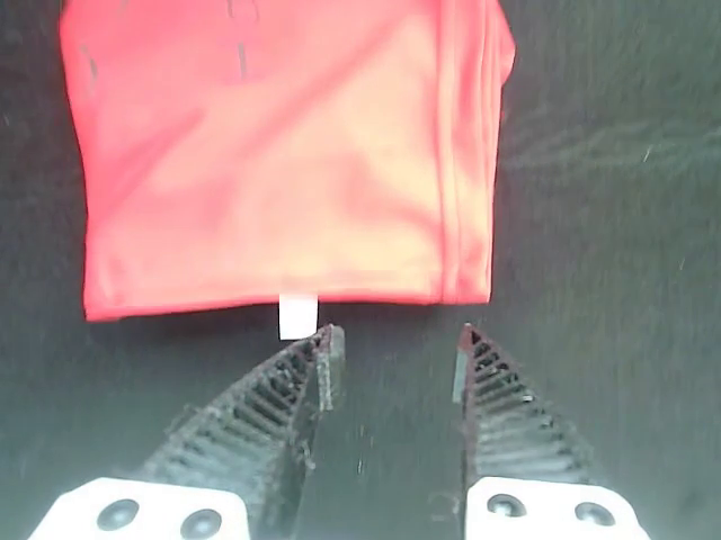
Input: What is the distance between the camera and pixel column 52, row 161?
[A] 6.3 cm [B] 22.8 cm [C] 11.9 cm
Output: B
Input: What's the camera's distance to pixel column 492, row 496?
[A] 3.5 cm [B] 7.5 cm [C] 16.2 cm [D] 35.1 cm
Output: B
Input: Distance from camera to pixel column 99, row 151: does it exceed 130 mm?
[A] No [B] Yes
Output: B
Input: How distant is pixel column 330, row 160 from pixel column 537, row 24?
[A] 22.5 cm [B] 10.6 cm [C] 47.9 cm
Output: B
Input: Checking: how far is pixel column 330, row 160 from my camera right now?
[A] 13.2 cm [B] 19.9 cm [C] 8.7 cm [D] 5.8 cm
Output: B
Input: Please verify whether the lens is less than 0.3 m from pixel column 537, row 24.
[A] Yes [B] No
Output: A
